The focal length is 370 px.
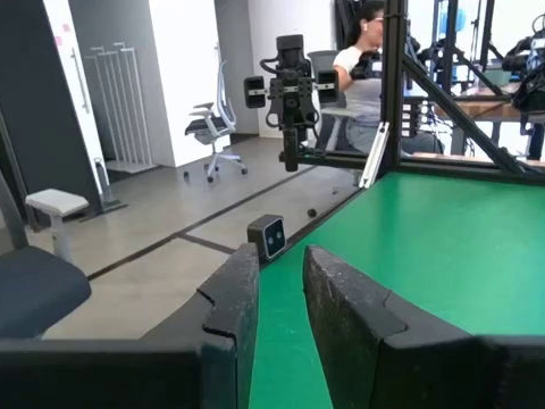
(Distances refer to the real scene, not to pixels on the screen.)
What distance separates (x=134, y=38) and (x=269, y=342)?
372.1cm

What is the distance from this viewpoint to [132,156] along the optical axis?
3.934 metres

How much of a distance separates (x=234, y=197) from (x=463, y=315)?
287.1cm

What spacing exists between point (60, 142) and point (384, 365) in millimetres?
2934

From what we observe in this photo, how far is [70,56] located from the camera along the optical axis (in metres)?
2.625

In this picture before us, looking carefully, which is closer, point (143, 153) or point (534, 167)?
point (534, 167)

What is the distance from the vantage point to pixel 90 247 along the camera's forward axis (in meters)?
2.401

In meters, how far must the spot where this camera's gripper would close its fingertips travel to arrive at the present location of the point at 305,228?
0.468

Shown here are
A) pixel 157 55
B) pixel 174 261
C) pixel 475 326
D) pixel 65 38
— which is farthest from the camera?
pixel 157 55

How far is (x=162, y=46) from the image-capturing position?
11.123ft

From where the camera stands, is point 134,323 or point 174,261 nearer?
point 134,323

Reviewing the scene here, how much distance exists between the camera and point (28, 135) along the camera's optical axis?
236.4 centimetres

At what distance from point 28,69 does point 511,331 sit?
2827 millimetres

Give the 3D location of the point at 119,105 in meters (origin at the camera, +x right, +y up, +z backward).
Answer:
(-1.573, 1.022, -3.732)

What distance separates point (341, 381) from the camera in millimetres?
78

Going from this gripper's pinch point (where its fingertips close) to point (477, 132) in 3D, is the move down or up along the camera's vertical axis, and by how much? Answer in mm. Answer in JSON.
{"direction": "up", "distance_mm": 153}

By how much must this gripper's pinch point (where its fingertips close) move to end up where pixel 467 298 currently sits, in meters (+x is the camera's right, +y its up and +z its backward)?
(0.188, -0.075, -0.267)

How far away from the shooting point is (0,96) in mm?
2199

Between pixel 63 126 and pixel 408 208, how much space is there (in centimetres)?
261.2

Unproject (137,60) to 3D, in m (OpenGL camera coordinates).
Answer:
(-1.294, 1.380, -3.488)

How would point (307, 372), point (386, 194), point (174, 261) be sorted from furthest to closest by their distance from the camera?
point (174, 261) → point (386, 194) → point (307, 372)

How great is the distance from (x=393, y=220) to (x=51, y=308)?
80.4 centimetres

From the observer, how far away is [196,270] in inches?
82.58

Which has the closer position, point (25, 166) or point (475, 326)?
point (475, 326)

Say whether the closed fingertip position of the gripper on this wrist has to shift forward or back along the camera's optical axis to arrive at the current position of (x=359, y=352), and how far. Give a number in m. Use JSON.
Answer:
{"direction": "back", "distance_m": 0.042}

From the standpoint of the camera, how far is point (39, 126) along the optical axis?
94.71 inches

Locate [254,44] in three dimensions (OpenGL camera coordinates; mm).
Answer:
(-184, 1633, -3780)
